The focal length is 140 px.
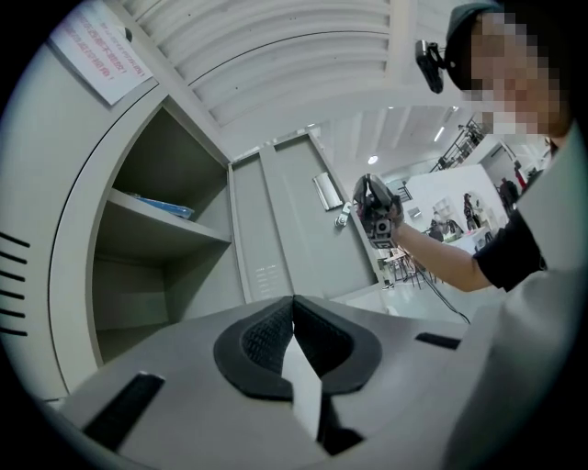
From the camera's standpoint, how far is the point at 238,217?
329 millimetres

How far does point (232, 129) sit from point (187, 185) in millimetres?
1033

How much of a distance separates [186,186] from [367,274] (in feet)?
1.882

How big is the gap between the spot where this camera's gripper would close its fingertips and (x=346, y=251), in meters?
0.169

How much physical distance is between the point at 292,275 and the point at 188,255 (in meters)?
0.347

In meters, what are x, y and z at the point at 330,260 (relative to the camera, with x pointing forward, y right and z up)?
(0.252, 0.069, -0.053)

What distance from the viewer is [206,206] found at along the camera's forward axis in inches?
16.05

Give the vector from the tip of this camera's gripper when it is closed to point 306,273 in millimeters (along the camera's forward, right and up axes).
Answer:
(144, 16, -24)

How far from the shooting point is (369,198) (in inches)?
10.67

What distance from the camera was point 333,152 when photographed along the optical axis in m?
4.851

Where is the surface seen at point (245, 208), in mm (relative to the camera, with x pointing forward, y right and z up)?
(330, -118, 57)

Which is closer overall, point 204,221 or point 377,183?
point 377,183

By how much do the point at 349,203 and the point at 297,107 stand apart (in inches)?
46.06

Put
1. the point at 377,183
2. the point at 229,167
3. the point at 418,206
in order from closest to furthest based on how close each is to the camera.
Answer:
1. the point at 377,183
2. the point at 229,167
3. the point at 418,206

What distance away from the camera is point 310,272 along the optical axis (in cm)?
25.2

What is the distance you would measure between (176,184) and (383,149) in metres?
7.226

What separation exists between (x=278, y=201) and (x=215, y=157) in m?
0.240

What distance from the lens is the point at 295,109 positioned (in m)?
0.931

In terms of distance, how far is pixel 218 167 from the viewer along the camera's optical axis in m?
0.372

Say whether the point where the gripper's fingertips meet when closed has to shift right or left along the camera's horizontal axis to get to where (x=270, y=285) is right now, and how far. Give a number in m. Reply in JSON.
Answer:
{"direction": "left", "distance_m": 0.053}

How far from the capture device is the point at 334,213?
10.87 inches

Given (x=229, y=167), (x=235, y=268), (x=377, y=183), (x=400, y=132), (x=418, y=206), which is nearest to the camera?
(x=377, y=183)

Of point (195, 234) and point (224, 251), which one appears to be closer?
point (195, 234)

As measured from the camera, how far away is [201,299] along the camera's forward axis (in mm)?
326

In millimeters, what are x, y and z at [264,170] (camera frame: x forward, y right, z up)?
(344, -77, 163)

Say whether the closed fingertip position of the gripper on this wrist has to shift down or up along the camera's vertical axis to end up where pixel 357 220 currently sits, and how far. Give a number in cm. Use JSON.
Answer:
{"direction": "up", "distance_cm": 7.6}

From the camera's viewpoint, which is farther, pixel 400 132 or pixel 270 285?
pixel 400 132
